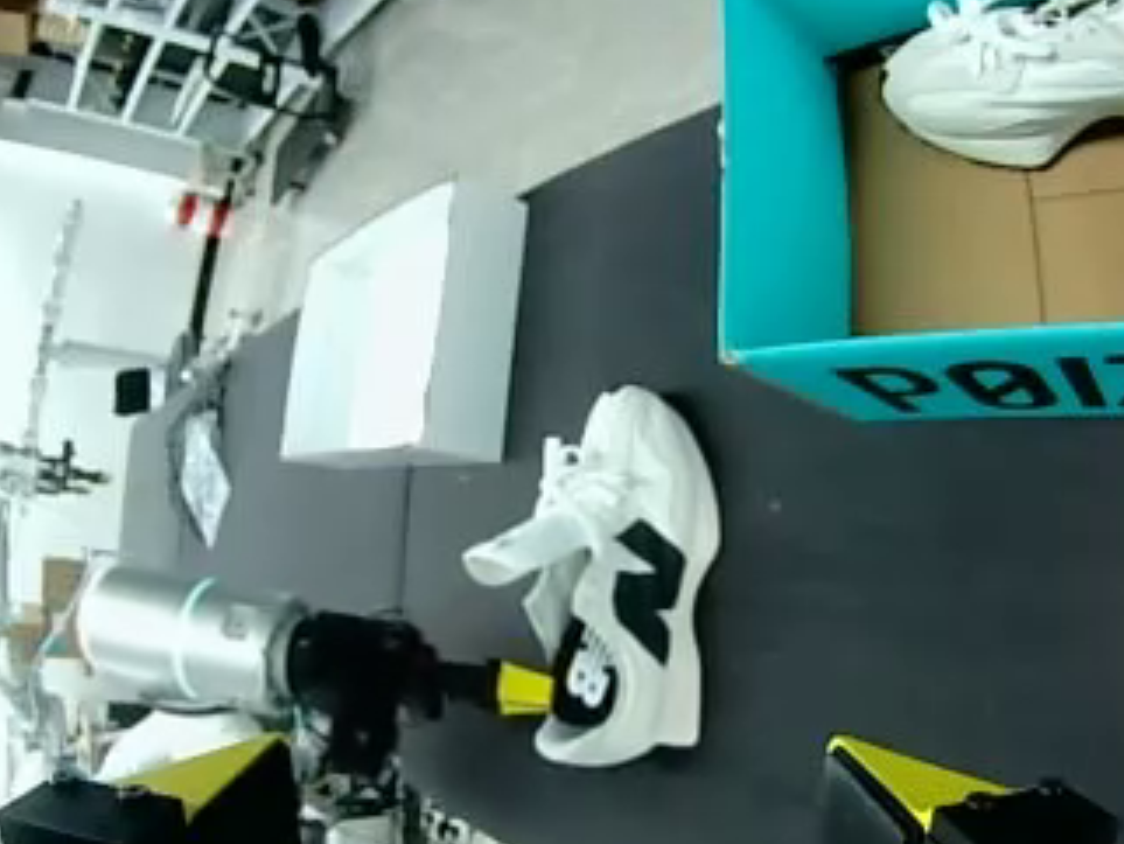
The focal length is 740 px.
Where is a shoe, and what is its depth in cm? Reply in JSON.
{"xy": [614, 541], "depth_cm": 52.5}
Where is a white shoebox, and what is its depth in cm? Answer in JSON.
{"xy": [404, 337], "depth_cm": 92.7}
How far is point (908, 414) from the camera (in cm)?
43.1
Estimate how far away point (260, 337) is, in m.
1.427
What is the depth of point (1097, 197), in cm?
34.5
